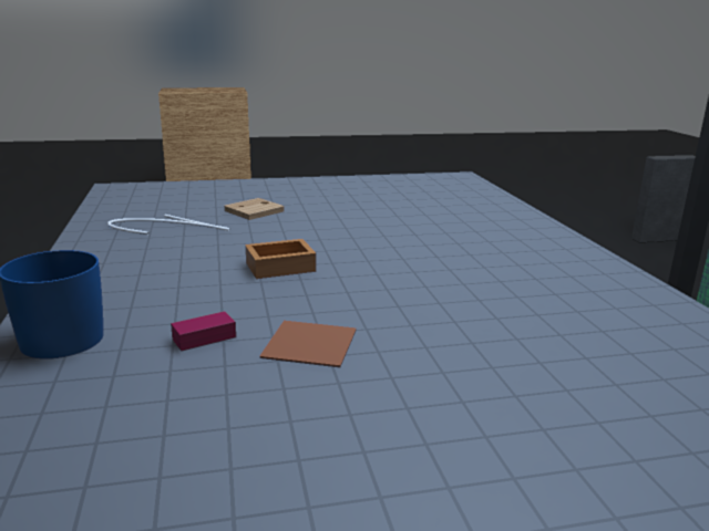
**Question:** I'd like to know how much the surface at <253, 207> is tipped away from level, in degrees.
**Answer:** 1°

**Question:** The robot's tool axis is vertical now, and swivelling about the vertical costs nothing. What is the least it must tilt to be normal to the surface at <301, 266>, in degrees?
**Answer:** 90°

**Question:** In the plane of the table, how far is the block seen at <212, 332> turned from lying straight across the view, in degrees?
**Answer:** 32°

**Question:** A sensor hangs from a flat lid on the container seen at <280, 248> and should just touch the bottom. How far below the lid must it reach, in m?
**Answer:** 0.020 meters

